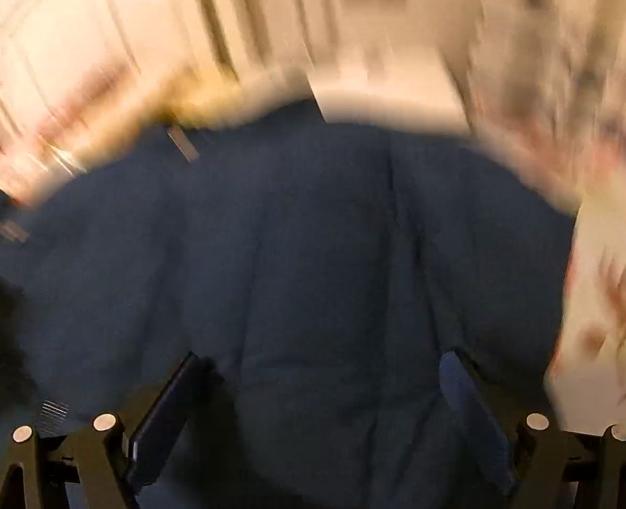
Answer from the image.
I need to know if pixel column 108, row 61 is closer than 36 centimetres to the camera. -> no
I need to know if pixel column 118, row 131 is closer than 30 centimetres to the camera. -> no
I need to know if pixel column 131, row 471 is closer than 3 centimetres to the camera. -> no
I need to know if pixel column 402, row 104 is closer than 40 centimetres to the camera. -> no
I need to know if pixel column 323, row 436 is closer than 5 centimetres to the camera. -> no
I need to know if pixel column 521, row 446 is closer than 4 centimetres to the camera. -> no
